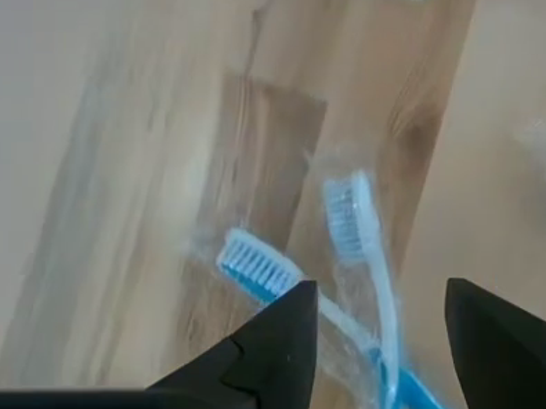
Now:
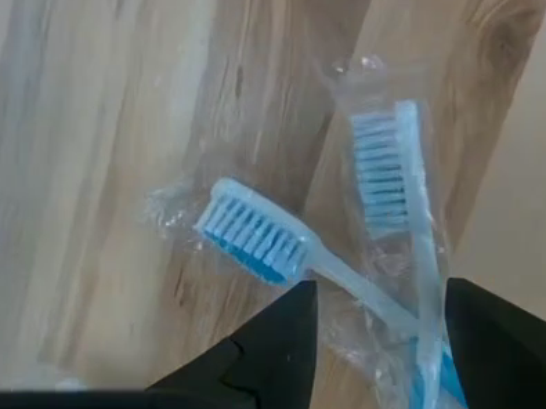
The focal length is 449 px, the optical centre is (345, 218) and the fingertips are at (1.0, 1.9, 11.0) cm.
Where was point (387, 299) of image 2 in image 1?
[350, 319]
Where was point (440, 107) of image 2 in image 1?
[378, 183]
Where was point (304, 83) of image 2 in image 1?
[282, 169]
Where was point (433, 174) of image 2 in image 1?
[381, 223]
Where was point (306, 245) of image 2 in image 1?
[294, 275]
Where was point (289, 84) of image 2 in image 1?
[271, 171]
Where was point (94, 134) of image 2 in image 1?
[128, 210]
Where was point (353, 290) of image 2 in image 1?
[325, 312]
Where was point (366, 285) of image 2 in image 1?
[335, 307]
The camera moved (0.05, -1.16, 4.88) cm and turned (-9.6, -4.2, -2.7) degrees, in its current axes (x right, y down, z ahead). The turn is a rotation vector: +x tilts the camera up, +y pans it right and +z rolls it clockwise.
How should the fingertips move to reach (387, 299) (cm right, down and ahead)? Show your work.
Same point in image 1: (350, 319)
Lens distortion: small
Without the rotation = (350, 319) rotated by (9.6, 4.2, 2.7) degrees = (380, 243)
Disparity in y = 243 − 299 = -56 px
Pixels from centre = 243 − 218 = 25 px
Depth = (focal length × move down − pixels from centre × move ahead) ÷ disparity = (449 × (-1.16) − 25 × 4.88) ÷ (-56) = (-520.84 − 122) ÷ (-56) = -642.84 ÷ (-56) = 11.5 cm
Right of the camera = (x − centre x) × depth ÷ focal length = (387 − 345) × 11.5 ÷ 449 = 1.1 cm
Down from the camera = (y − centre y) × depth ÷ focal length = (299 − 218) × 11.5 ÷ 449 = 2.1 cm
From the fingertips = (right, down, depth) − fingertips = (1.1, 2.1, 11.5) − (1.0, 1.9, 11.0) = (0.1, 0.2, 0.5) cm
If I closed now, would that point be between the fingertips? yes
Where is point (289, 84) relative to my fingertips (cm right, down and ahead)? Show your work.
Same point in image 1: (271, 171)
Lens distortion: small
Without the rotation = (271, 171) rotated by (9.6, 4.2, 2.7) degrees = (307, 91)
Disparity in x = 307 − 289 = 18 px
Pixels from centre = 307 − 345 = -38 px
Depth = (focal length × move right − pixels from centre × move ahead) ÷ disparity = (449 × 0.05 − (-38) × 4.88) ÷ 18 = (22.45 − (-185.44)) ÷ 18 = 207.89 ÷ 18 = 11.5 cm
Right of the camera = (x − centre x) × depth ÷ focal length = (289 − 345) × 11.5 ÷ 449 = -1.4 cm
Down from the camera = (y − centre y) × depth ÷ focal length = (84 − 218) × 11.5 ÷ 449 = -3.4 cm
From the fingertips = (right, down, depth) − fingertips = (-1.4, -3.4, 11.5) − (1.0, 1.9, 11.0) = (-2.4, -5.3, 0.5) cm
If I closed now, would that point be between the fingertips? no
